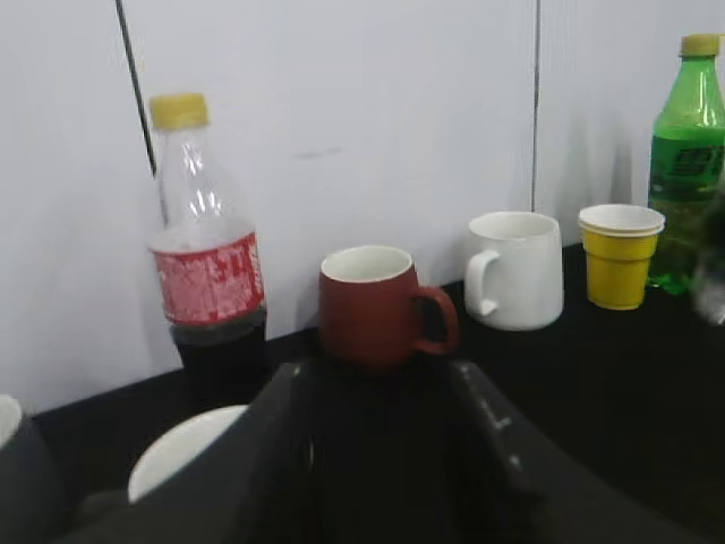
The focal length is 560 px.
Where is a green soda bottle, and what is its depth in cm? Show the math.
Location: (685, 159)
Edge pixels: (678, 293), (695, 35)
Size in pixels = sqrt((695 - 678)^2 + (293 - 35)^2) = 259 px
Physical size ≈ 24.1 cm
Distance from the camera = focal length * physical size / size in pixels = 560 * 24.1 / 259 = 52.1 cm
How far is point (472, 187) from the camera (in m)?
0.605
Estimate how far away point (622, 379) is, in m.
0.425
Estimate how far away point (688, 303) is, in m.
0.532
